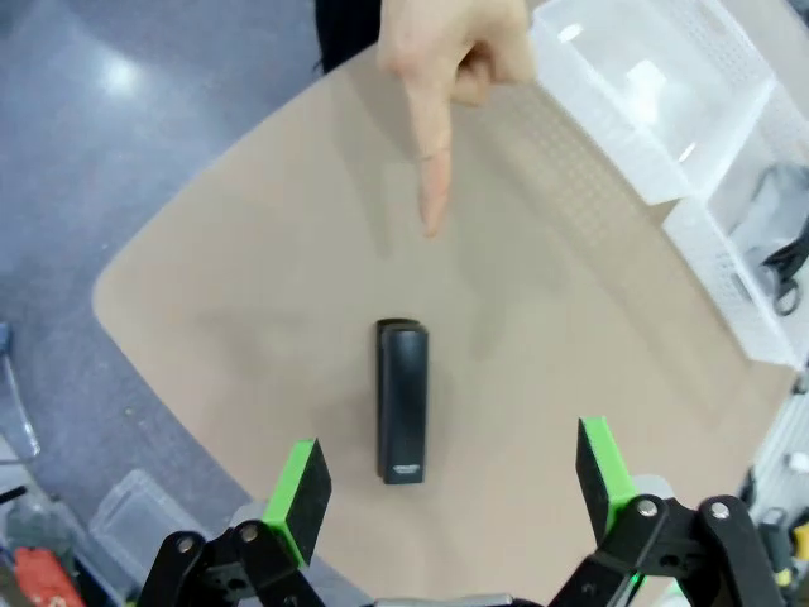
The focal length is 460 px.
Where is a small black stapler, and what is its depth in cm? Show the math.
Position in the image: (402, 400)
Edges: (377, 402), (426, 402)
Size in pixels = 426 - 377 = 49 px
Physical size ≈ 3.4 cm
Distance from the camera = focal length * physical size / size in pixels = 460 * 3.4 / 49 = 31.9 cm
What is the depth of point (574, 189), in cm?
38.2
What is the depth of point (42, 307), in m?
1.103
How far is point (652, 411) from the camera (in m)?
0.379
